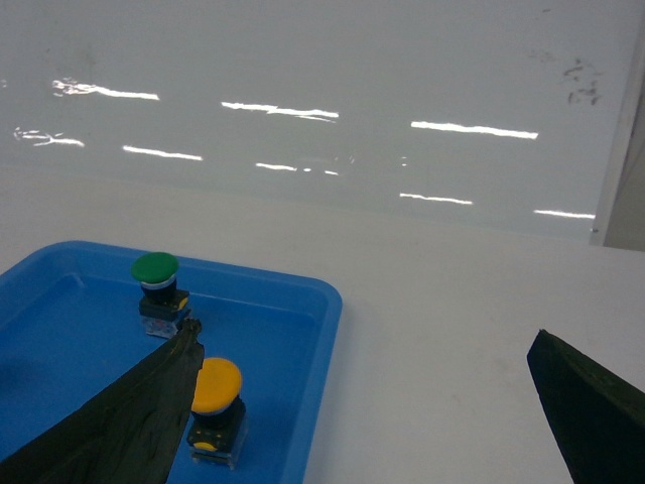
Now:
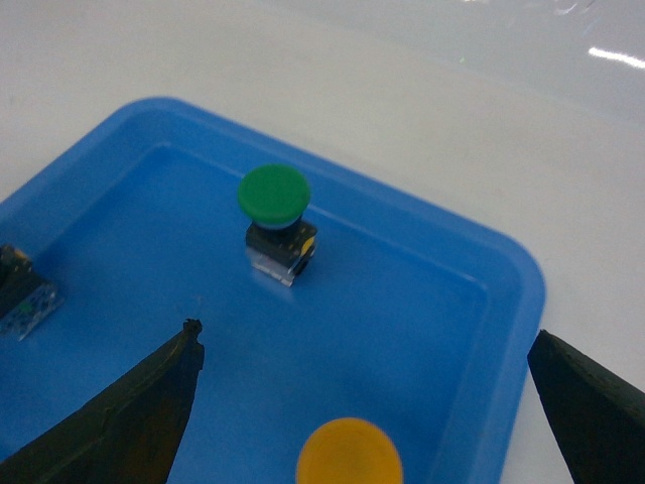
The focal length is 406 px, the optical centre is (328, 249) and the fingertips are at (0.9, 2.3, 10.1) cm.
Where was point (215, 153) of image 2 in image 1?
[112, 272]
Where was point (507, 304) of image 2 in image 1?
[321, 317]
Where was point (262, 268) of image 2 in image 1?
[155, 333]
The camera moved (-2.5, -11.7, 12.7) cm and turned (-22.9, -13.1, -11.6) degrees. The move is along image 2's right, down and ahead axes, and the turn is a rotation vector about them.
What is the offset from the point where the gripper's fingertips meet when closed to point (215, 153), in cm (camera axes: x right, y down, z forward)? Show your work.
Same point in image 1: (112, 272)
Lens distortion: small
Corrected for the turn = (112, 272) rotated by (22.9, 13.1, 11.6) degrees = (225, 74)
Shift in y = 74 − 153 = -79 px
Pixels from centre = 74 − 249 = -175 px
Depth = (focal length × move down − pixels from centre × move ahead) / shift = (406 × (-11.7) − (-175) × 12.7) / (-79) = (-4750.2 − (-2222.5)) / (-79) = -2527.7 / (-79) = 32.0 cm
Right of the camera = (x − centre x) × depth / focal length = (215 − 328) × 32.0 / 406 = -8.9 cm
Down from the camera = (y − centre y) × depth / focal length = (153 − 249) × 32.0 / 406 = -7.6 cm
From the fingertips = (right, down, depth) − fingertips = (-8.9, -7.6, 32.0) − (0.9, 2.3, 10.1) = (-9.8, -9.9, 21.9) cm
Would closing now pinch that exact spot? no
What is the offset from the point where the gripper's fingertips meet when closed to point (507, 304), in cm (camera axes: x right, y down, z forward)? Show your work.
Same point in image 1: (321, 317)
Lens distortion: small
Corrected for the turn = (321, 317) rotated by (22.9, 13.1, 11.6) degrees = (419, 159)
Shift in y = 159 − 304 = -145 px
Pixels from centre = 159 − 249 = -90 px
Depth = (focal length × move down − pixels from centre × move ahead) / shift = (406 × (-11.7) − (-90) × 12.7) / (-145) = (-4750.2 − (-1143)) / (-145) = -3607.2 / (-145) = 24.9 cm
Right of the camera = (x − centre x) × depth / focal length = (507 − 328) × 24.9 / 406 = 11.0 cm
Down from the camera = (y − centre y) × depth / focal length = (304 − 249) × 24.9 / 406 = 3.4 cm
From the fingertips = (right, down, depth) − fingertips = (11.0, 3.4, 24.9) − (0.9, 2.3, 10.1) = (10.1, 1.1, 14.8) cm
Would closing now pinch that exact spot? no
